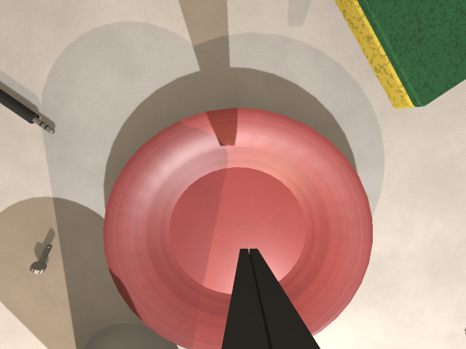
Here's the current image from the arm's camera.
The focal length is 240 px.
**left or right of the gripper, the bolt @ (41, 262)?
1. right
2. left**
2

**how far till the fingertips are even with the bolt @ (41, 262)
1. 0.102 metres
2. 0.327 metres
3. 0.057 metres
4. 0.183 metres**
3

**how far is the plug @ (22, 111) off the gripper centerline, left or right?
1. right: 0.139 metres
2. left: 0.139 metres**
2

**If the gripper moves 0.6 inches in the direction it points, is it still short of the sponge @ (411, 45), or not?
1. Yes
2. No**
1

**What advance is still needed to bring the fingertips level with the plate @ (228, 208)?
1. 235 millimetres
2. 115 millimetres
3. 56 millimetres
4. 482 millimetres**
3

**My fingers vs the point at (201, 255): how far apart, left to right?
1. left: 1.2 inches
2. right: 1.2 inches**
1

